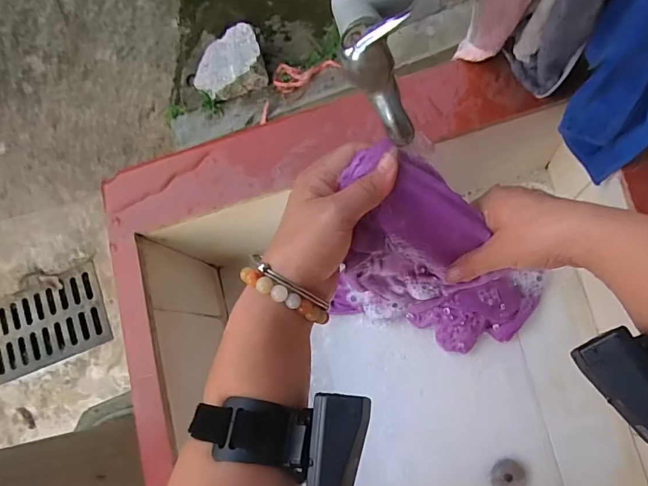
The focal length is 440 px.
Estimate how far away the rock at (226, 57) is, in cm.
135.3
